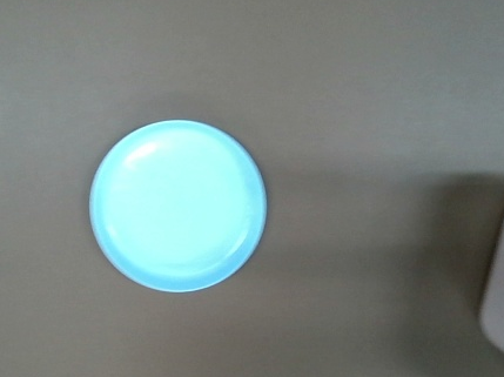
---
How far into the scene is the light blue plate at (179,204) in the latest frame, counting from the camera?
The camera is 19.6 inches from the light blue plate at (179,204) in the latest frame.
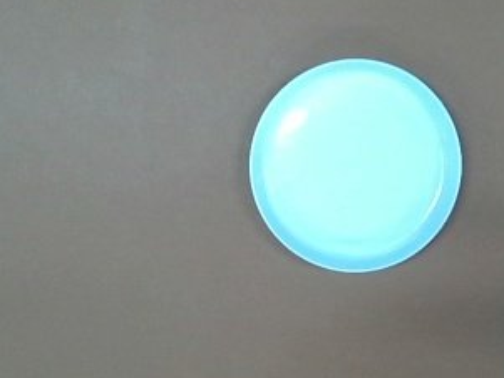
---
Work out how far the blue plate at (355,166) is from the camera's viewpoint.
It's 22.8 inches away.
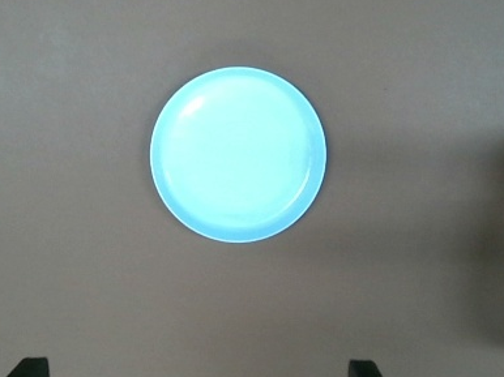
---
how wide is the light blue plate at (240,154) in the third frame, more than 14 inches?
No
